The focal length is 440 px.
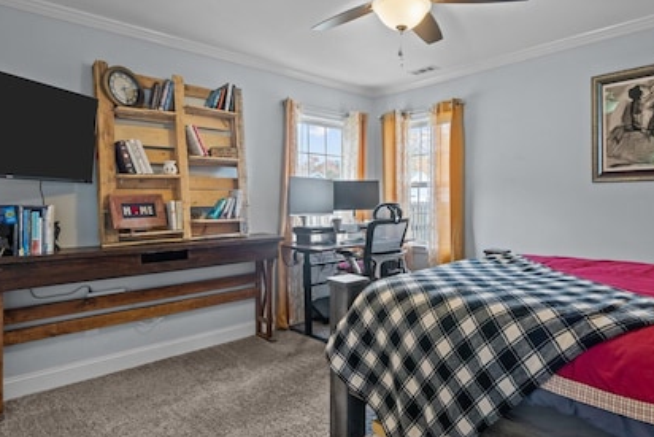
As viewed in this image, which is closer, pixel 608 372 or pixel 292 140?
pixel 608 372

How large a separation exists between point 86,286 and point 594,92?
383 cm

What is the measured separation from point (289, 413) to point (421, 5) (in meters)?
2.22

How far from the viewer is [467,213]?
4.01 m

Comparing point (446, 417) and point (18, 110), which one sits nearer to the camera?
point (446, 417)

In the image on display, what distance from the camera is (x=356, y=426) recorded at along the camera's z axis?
2128 mm

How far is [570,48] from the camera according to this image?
10.3 ft

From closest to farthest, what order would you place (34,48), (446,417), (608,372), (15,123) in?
(608,372)
(446,417)
(15,123)
(34,48)

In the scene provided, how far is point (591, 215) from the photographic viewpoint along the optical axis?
10.0 feet

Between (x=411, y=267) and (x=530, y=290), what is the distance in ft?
9.57

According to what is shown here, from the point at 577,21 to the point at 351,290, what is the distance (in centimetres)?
244

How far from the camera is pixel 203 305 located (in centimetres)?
366

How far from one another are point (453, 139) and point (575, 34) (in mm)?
1357

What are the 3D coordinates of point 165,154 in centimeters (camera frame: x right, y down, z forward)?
(-118, -49, 353)

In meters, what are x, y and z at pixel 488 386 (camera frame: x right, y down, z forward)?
(0.54, 0.56, 1.41)

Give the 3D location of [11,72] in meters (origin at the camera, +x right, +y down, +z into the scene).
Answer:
(-1.88, -0.90, 2.99)

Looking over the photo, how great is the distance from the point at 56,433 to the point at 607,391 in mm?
2594

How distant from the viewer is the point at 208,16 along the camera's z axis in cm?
307

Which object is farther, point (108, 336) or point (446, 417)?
point (108, 336)

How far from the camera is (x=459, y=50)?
3.47 meters

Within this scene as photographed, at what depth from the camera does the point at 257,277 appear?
150 inches

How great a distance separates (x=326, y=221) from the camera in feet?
15.1

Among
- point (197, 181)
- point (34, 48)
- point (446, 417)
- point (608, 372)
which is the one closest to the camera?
point (608, 372)
